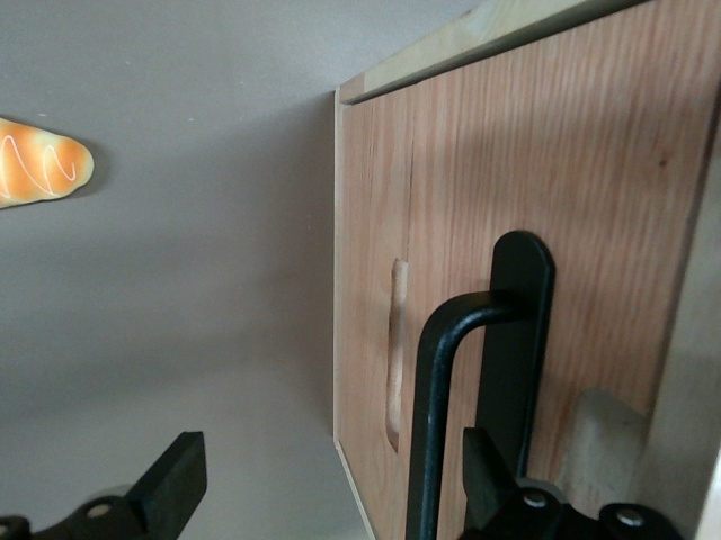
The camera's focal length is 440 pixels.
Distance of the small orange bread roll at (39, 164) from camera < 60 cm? yep
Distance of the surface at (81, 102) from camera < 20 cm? nope
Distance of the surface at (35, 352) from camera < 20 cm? nope
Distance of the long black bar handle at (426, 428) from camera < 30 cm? yep
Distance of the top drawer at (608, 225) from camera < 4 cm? nope
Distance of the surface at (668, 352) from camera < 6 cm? nope
